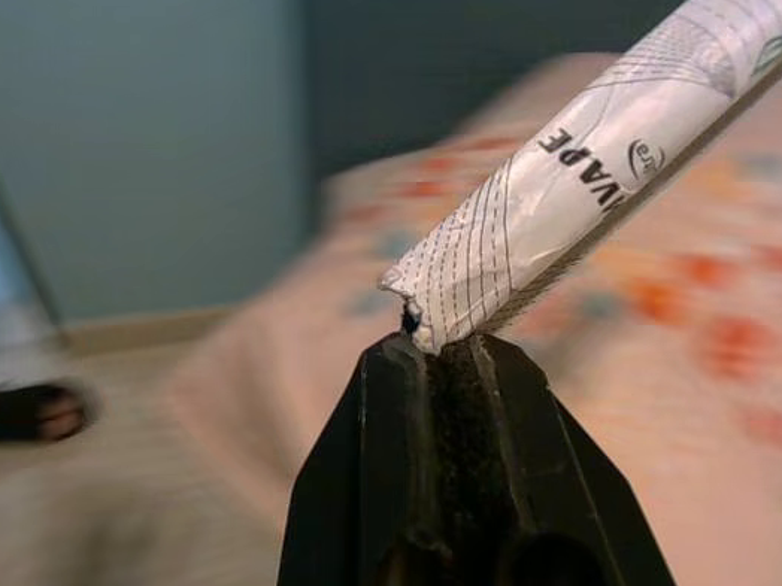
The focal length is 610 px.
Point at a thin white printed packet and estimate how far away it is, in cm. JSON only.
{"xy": [608, 182], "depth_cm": 9.5}
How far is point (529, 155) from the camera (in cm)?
10.0
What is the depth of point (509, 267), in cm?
9.5
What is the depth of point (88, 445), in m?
0.937
